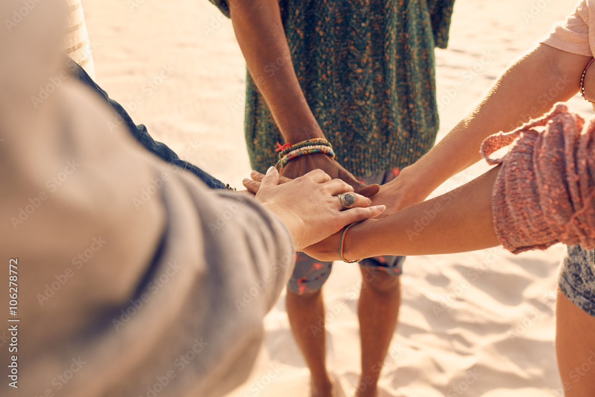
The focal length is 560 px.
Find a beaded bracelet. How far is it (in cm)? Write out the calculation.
Pixel: (303, 150)
Opposite edges: (279, 158), (330, 144)
Apparent span = √((330 - 279)² + (158 - 144)²) = 53 px
Physical span ≈ 6.8 cm
Distance = focal length · physical span / apparent span = 560 · 6.8 / 53 = 71.8 cm
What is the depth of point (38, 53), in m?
0.321
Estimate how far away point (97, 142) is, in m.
0.335
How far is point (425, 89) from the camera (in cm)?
79.7
